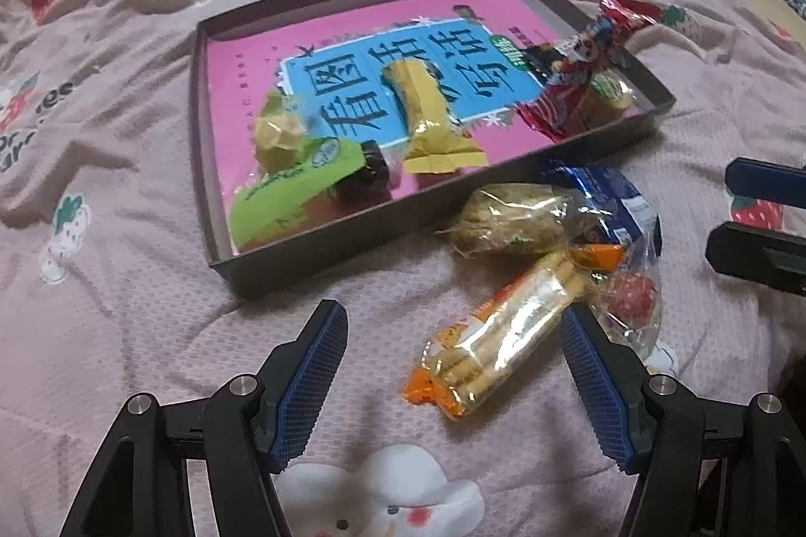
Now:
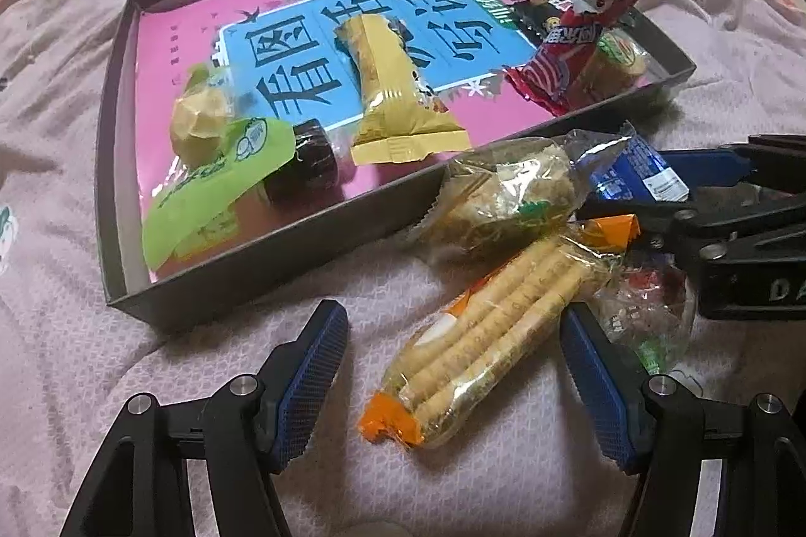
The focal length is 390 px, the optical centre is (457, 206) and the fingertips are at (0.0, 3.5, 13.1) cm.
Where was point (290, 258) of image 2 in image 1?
[349, 241]
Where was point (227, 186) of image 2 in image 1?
[305, 186]
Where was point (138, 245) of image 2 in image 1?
[224, 227]
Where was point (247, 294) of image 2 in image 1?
[313, 268]
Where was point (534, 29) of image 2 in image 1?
[541, 71]
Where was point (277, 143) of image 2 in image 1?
[348, 156]
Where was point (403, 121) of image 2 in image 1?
[440, 144]
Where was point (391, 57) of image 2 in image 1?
[430, 95]
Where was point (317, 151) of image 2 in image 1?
[375, 163]
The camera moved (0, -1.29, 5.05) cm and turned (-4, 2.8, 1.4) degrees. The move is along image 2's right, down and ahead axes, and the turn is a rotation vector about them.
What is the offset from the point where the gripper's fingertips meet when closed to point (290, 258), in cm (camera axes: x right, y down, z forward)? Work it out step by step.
Same point in image 1: (349, 241)
Lens distortion: too large to triangulate
Depth by eye ~ 11.8 cm
Right of the camera ~ -5.4 cm
Down from the camera ~ 1.7 cm
Offset = (right, down, depth) - fingertips = (-5.4, 1.7, 11.8) - (0.0, 3.5, 13.1) = (-5.4, -1.8, -1.3) cm
Between the fingers? no
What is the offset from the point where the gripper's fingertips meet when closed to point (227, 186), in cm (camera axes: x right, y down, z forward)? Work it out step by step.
Same point in image 1: (305, 186)
Lens distortion: too large to triangulate
Depth by eye ~ 11.2 cm
Right of the camera ~ -7.6 cm
Down from the camera ~ -0.6 cm
Offset = (right, down, depth) - fingertips = (-7.6, -0.6, 11.2) - (0.0, 3.5, 13.1) = (-7.6, -4.1, -1.9) cm
Between the fingers? no
